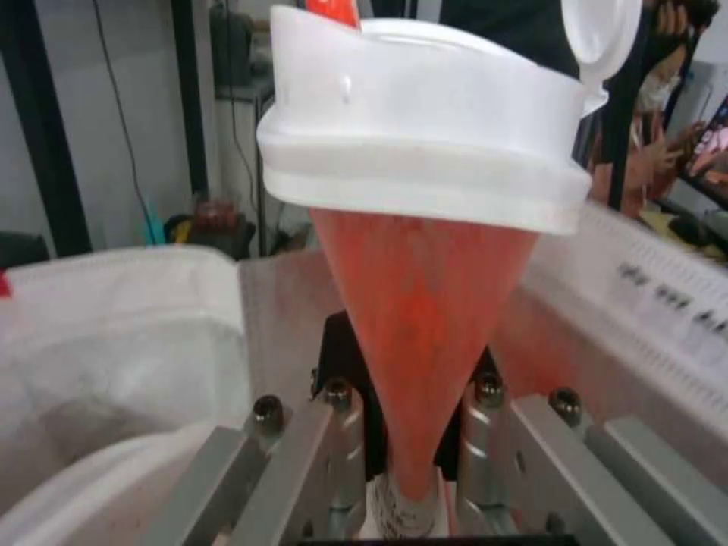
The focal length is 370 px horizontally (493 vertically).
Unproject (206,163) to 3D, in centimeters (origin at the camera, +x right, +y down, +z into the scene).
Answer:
(-53.0, -27.8, 121.2)

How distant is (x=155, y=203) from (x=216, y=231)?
0.17m

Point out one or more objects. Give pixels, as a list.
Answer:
- white bowl (114,485)

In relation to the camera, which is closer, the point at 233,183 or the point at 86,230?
the point at 86,230

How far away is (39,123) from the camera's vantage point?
0.60m

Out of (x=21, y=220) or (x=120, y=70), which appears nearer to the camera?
(x=21, y=220)

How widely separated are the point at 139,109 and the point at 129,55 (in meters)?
0.10

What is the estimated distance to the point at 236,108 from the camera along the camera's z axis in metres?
1.51

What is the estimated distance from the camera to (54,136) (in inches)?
24.38

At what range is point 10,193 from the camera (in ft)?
2.11

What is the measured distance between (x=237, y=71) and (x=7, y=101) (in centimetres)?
98.3

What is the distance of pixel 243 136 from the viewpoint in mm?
1584

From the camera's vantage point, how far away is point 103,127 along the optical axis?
78.1 cm

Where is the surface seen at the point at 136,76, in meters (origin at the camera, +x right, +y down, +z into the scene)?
(-0.562, -0.364, 0.887)

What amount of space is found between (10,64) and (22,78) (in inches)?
0.71

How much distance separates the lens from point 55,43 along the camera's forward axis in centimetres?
65.8

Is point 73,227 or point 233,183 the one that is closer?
point 73,227

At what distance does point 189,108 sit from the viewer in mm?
1124
